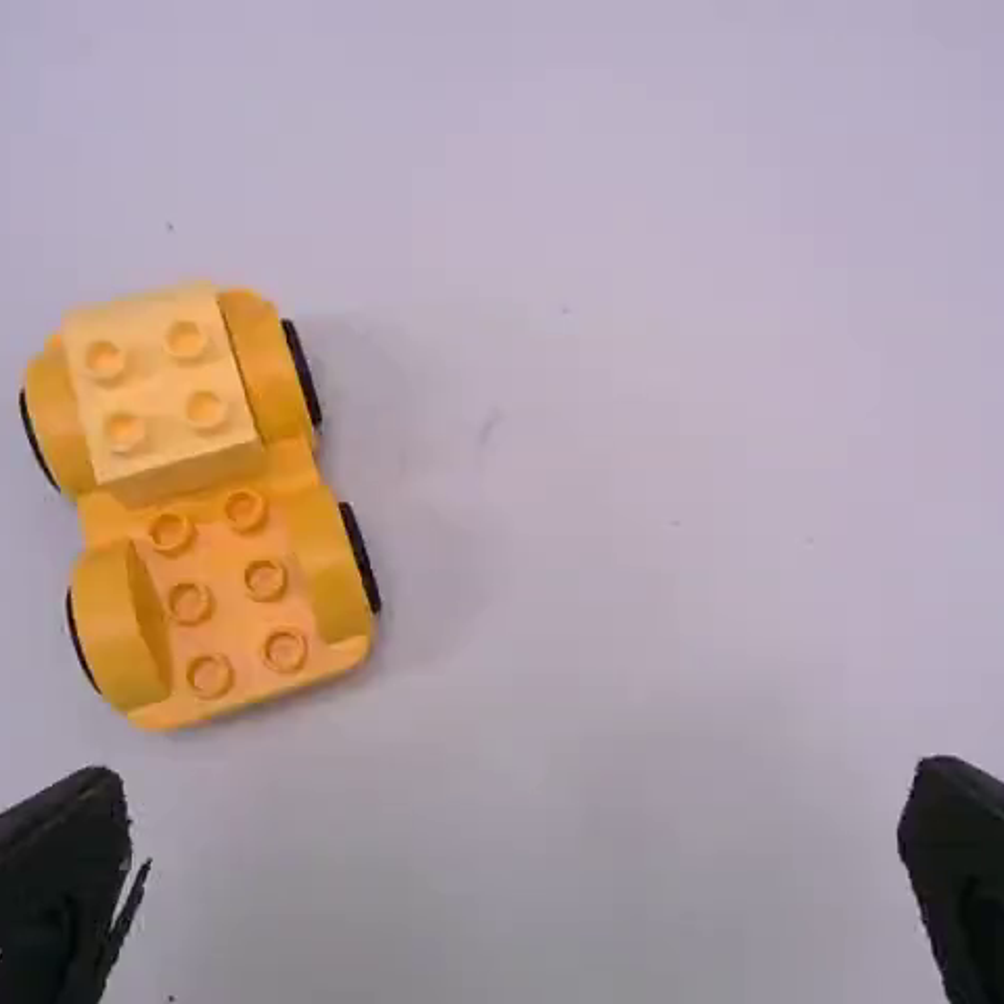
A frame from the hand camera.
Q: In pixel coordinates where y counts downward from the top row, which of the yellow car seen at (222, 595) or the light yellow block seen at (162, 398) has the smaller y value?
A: the light yellow block
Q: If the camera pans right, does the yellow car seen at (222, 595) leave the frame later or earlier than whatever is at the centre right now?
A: earlier
